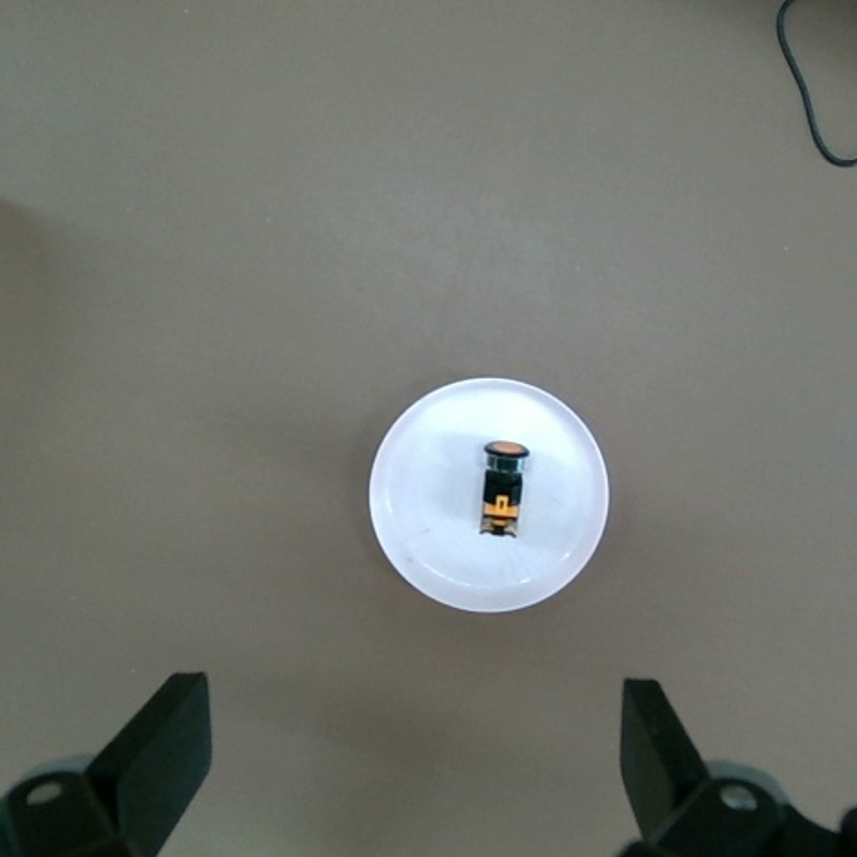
How far apart are the fingertips and the plate at (x=430, y=537) in centimetres? Round it. Reply in plain English. Answer: The distance from the fingertips to the plate at (x=430, y=537) is 40 cm.
